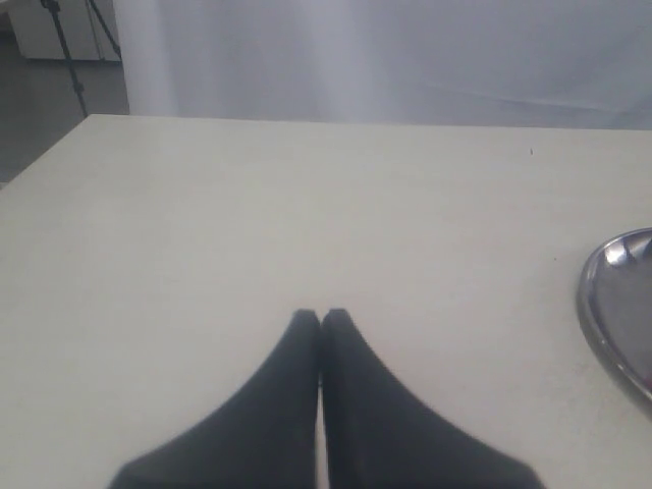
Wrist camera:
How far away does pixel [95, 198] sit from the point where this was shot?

515 mm

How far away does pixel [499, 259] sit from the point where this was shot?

426 mm

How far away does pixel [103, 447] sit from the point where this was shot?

290 mm

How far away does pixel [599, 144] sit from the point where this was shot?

618 mm

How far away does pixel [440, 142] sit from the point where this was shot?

624 mm

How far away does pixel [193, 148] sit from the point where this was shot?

609 mm

